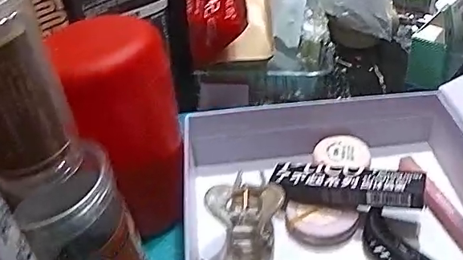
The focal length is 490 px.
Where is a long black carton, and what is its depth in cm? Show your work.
Position in the image: (350, 186)
Endpoints: (269, 182), (424, 193)
Apparent size = sqrt((424 - 269)^2 + (193 - 182)^2) = 155 px
Physical size: about 11.7 cm
Distance from the camera = focal length * physical size / apparent size = 490 * 11.7 / 155 = 37.0 cm
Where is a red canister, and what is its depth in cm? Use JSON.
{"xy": [121, 118], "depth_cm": 30.9}
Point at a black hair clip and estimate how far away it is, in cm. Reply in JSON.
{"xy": [398, 250], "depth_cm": 33.0}
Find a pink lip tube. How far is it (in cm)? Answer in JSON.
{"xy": [454, 218], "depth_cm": 36.1}
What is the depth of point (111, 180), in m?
0.28
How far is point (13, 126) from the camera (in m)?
0.23
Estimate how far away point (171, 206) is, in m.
0.37
